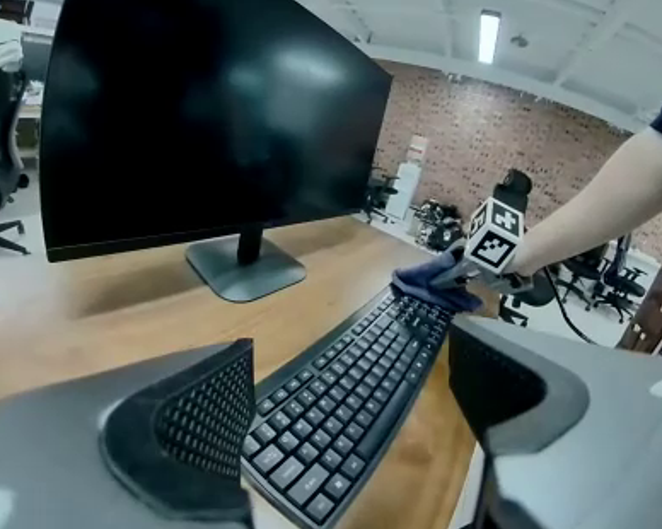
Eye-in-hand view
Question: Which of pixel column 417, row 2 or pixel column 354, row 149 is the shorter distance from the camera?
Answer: pixel column 354, row 149

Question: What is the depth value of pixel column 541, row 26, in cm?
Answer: 148.5

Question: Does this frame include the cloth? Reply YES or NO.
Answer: YES.

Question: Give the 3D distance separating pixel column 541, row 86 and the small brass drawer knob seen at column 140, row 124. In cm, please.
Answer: Not in view.

